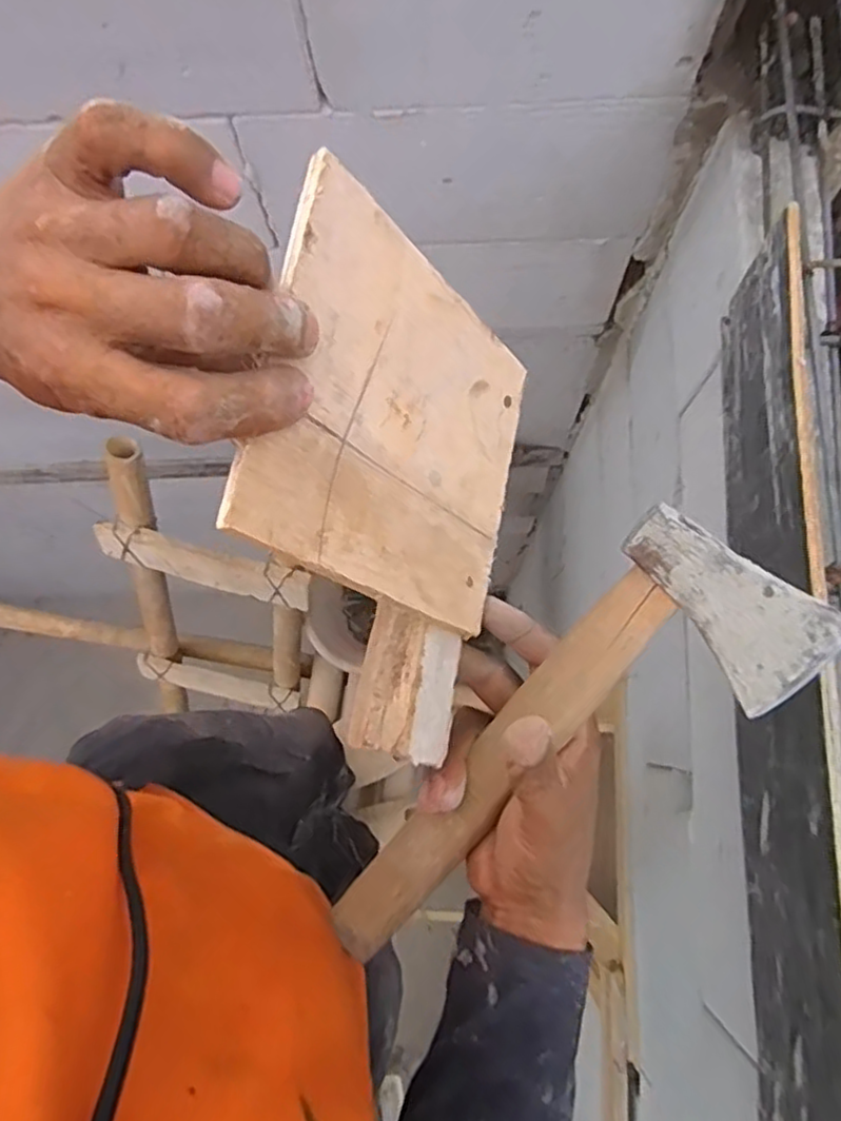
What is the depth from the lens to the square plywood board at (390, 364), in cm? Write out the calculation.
Edges: (338, 160), (243, 537)
True size across the view ~ 16.8 cm
Apparent size = sqrt((338 - 243)**2 + (537 - 160)**2) = 389 px
Focal length ~ 730 px
Distance from the camera = focal length * true size / apparent size = 730 * 16.8 / 389 = 31.5 cm
